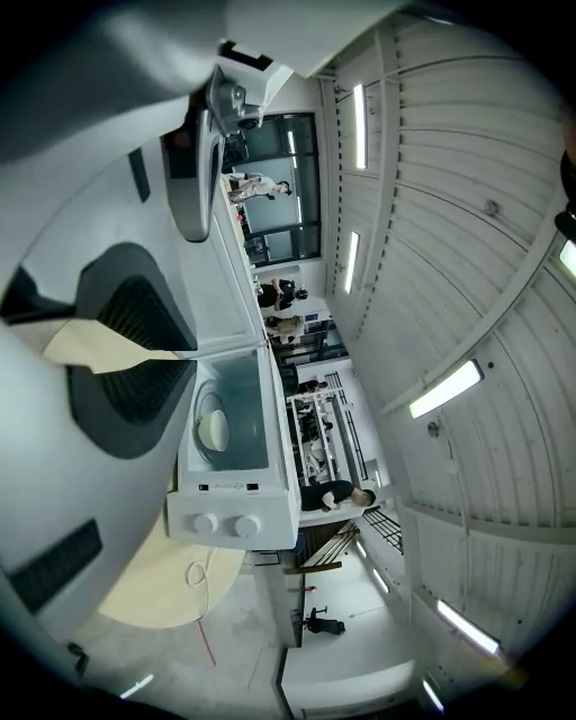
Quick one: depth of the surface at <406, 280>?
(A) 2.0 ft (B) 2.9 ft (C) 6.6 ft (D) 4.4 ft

C

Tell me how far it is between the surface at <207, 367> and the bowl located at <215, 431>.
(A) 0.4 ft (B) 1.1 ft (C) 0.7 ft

C

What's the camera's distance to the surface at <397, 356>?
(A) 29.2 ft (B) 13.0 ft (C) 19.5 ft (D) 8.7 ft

D

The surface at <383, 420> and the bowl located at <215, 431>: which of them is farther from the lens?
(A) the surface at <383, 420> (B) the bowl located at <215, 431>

A

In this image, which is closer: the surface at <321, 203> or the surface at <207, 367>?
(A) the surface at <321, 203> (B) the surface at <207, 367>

B

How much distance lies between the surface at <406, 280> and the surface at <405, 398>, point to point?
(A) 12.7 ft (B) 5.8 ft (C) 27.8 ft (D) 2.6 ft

B

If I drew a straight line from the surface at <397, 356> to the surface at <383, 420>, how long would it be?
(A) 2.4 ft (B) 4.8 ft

B

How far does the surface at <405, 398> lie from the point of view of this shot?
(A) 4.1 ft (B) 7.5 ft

B

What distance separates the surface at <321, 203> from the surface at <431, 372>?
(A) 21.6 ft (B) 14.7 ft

B

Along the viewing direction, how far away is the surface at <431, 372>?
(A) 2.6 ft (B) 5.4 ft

B

